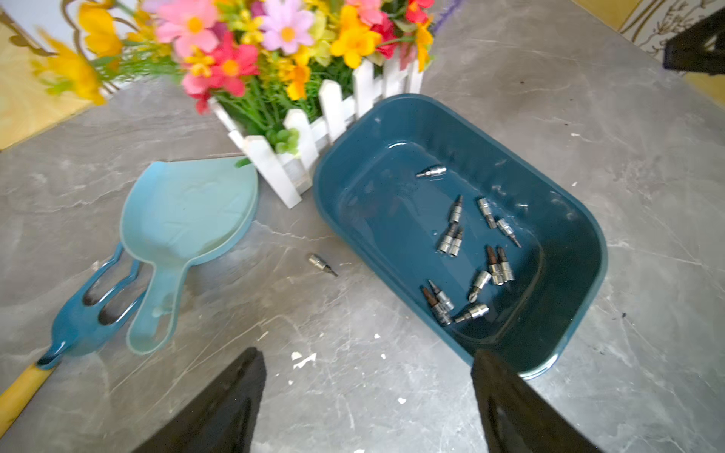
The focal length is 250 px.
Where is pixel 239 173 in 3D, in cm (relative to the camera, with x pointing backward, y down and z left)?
(-31.0, -5.4, 15.3)

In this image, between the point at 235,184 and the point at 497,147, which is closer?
the point at 497,147

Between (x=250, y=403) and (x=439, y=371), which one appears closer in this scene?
(x=250, y=403)

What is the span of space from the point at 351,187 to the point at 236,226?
139mm

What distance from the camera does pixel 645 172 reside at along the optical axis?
0.994ft

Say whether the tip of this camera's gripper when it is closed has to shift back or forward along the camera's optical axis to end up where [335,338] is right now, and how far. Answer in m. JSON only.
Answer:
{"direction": "forward", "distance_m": 0.158}

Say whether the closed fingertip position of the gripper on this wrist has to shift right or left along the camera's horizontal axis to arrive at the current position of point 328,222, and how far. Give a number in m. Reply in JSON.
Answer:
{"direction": "left", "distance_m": 0.032}

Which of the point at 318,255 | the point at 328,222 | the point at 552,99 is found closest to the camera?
the point at 328,222

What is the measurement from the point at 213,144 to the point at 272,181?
158 millimetres

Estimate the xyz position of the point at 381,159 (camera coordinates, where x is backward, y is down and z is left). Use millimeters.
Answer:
(-311, -70, -20)

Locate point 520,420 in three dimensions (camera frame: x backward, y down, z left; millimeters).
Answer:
(-69, 51, -42)

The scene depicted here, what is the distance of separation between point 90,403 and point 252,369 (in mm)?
292

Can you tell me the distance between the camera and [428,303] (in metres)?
0.258

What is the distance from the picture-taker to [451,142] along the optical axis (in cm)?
27.7

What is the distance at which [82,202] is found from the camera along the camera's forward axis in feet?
1.013

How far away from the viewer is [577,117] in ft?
1.082

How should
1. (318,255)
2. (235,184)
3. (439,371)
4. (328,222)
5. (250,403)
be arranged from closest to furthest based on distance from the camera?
1. (250,403)
2. (328,222)
3. (439,371)
4. (318,255)
5. (235,184)

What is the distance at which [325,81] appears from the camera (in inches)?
7.84

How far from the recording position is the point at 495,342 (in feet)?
0.790

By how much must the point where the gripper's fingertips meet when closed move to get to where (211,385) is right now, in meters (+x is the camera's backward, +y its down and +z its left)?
(0.021, -0.005, 0.045)

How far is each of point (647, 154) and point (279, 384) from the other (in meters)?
0.490

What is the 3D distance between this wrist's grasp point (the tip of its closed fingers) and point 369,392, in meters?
0.175

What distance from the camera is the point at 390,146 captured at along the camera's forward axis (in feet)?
1.027

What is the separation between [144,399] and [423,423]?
0.865 feet

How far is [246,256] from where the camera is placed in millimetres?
282

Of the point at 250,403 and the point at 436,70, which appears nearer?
the point at 250,403
